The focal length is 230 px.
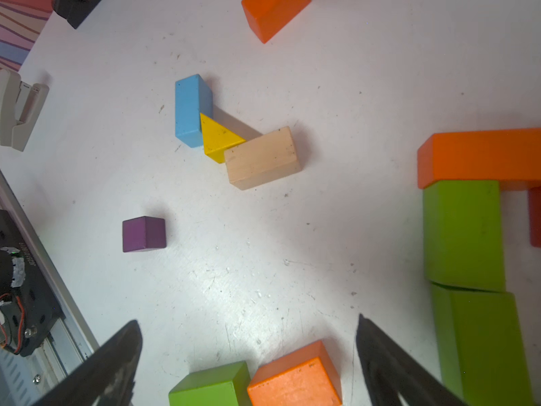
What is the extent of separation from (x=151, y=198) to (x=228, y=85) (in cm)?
14.5

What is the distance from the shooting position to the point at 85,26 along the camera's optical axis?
33.0 cm

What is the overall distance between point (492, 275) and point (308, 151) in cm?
14.4

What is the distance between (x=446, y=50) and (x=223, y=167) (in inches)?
8.34

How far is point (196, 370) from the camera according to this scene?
0.682ft

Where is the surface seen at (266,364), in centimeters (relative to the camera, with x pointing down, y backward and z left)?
(12.6, -19.1, 0.4)

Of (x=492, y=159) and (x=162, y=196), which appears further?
(x=162, y=196)

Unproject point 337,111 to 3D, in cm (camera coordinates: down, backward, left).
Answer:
(-7.8, -21.3, -5.9)

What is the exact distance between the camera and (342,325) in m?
0.19

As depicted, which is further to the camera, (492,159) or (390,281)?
(390,281)

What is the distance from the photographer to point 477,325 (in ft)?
0.47

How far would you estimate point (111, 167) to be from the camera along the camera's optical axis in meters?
0.27

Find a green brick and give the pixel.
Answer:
(210, 384)

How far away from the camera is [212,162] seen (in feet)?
0.78

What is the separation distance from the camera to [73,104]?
309 mm

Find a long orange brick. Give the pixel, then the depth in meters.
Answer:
(488,158), 0.154 meters

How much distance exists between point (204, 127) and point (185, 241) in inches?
4.28

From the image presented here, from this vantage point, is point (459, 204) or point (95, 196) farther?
point (95, 196)

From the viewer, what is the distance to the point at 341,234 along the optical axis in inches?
7.71
